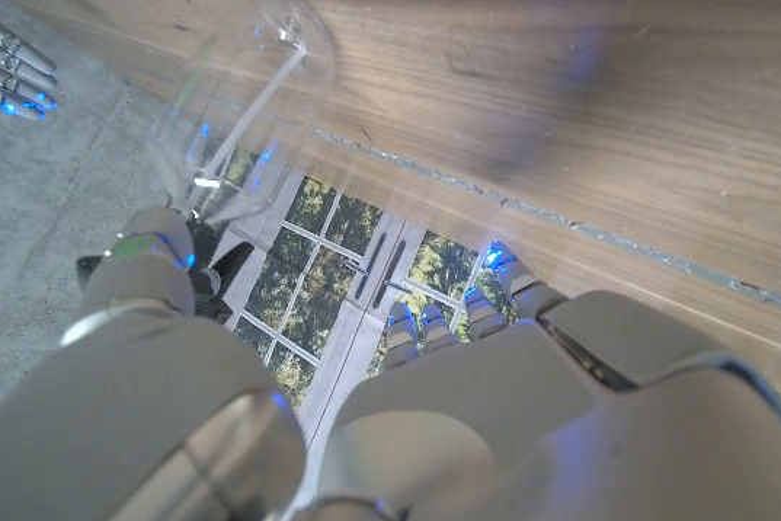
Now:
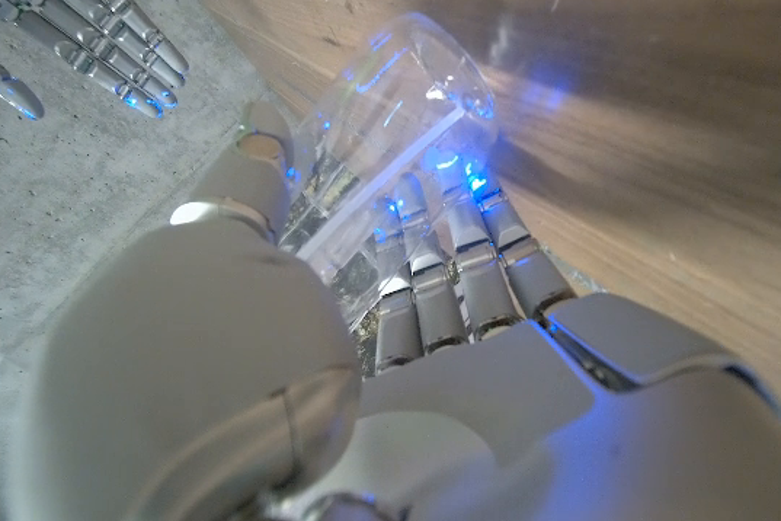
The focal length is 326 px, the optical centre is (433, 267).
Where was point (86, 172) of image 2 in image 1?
out of view
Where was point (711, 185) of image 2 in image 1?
[438, 84]
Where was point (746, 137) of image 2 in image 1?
[430, 54]
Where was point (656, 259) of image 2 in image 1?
[453, 140]
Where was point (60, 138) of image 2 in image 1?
out of view
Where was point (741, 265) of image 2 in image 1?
[478, 127]
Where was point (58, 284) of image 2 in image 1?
out of view
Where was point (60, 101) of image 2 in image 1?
out of view
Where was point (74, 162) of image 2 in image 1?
out of view
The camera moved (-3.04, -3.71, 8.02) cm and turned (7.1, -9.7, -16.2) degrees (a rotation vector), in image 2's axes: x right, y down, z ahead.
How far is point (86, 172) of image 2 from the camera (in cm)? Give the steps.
In image 1: out of view, so can't triangulate
Estimated depth ~ 63.7 cm
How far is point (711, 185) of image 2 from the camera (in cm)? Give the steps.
In image 1: (438, 84)
Lens distortion: small, but non-square pixels can throw off triangulation
Estimated depth ~ 9.9 cm
